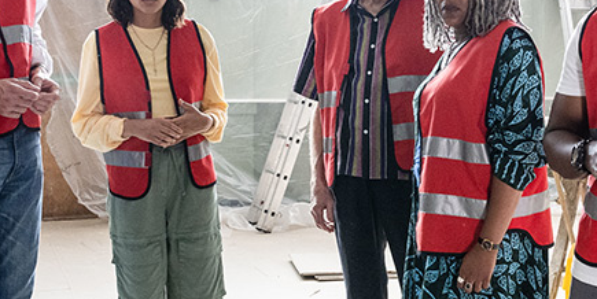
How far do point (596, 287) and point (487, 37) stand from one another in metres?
0.54

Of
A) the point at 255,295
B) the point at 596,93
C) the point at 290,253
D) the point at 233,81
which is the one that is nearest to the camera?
the point at 596,93

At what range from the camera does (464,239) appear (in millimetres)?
1560

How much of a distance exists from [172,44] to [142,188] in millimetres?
435

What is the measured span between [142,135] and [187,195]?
233 millimetres

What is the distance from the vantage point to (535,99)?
1521 millimetres

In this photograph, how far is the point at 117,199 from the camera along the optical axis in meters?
2.10

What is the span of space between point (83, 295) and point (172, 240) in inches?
68.8

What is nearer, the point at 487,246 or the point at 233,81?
the point at 487,246

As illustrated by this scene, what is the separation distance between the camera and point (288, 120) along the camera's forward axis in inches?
203

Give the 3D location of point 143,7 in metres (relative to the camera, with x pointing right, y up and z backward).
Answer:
(-0.46, 0.42, -2.07)

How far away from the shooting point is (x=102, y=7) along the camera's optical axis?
5046mm

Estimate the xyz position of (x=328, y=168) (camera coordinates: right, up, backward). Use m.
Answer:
(0.08, -0.05, -2.09)

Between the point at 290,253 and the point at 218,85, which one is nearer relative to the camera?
the point at 218,85

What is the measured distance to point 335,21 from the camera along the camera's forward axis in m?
2.08

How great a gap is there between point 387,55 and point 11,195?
1.03 m

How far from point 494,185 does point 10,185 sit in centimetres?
110

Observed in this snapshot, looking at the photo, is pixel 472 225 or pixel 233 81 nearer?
pixel 472 225

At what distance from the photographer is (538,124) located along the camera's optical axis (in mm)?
1538

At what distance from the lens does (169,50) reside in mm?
2118

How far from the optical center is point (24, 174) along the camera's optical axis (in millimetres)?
1715

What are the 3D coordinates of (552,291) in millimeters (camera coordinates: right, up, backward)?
(963, -535, -2884)

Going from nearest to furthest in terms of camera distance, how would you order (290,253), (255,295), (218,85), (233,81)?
(218,85) < (255,295) < (290,253) < (233,81)
